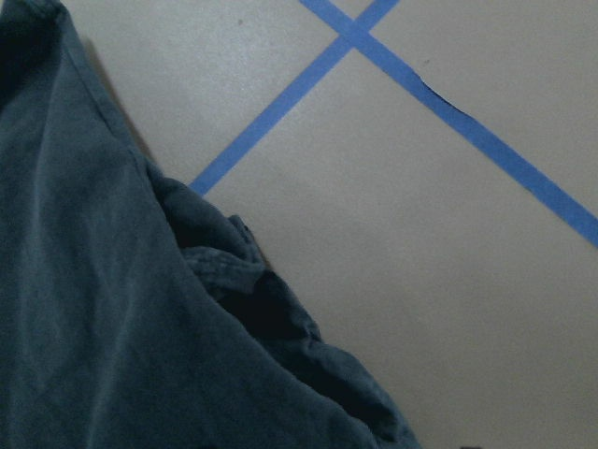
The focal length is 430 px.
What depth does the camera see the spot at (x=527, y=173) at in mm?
190

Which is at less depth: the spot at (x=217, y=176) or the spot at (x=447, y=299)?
spot at (x=447, y=299)

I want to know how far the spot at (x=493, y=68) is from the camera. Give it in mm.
201

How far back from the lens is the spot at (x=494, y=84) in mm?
200

